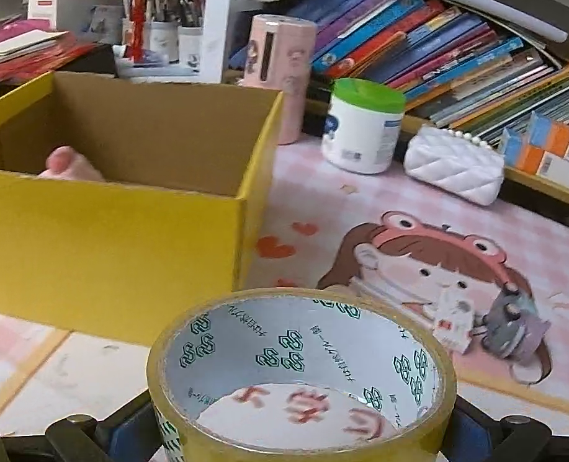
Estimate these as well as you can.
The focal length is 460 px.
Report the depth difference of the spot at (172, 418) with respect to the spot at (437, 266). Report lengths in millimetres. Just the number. -331
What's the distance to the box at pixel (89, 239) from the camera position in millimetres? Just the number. 244
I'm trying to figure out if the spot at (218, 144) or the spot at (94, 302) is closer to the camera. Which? spot at (94, 302)
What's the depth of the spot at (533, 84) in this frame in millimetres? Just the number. 573
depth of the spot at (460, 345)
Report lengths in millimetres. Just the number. 322
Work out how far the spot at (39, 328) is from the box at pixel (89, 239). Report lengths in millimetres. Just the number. 97
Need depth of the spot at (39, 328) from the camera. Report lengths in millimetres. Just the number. 287
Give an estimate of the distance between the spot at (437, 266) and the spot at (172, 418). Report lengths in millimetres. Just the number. 372
